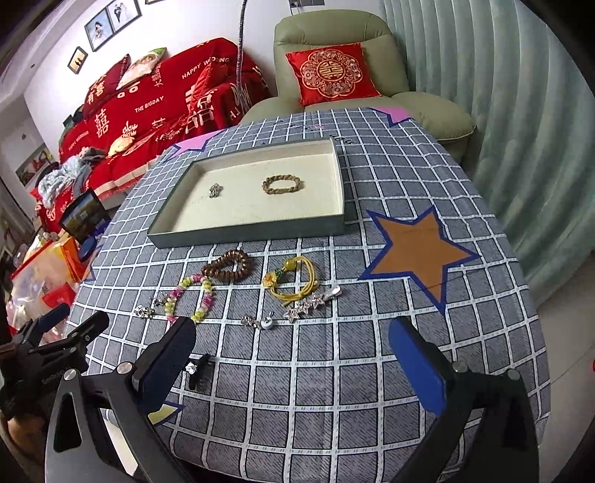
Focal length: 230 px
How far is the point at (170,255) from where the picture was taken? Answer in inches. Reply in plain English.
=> In camera coordinates, the point at (170,255) has a depth of 12.2 in.
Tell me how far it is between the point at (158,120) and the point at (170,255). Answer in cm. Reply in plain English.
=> As the crow flies, the point at (158,120) to the point at (170,255) is 169.3 cm.
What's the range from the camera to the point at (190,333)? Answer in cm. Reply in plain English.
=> The point at (190,333) has a depth from the camera of 9.9 cm.
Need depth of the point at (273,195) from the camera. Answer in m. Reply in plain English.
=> In camera coordinates, the point at (273,195) has a depth of 0.341 m.
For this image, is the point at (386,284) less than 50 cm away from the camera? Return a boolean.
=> true
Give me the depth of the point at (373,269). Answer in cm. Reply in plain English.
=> The point at (373,269) sits 23.8 cm from the camera.
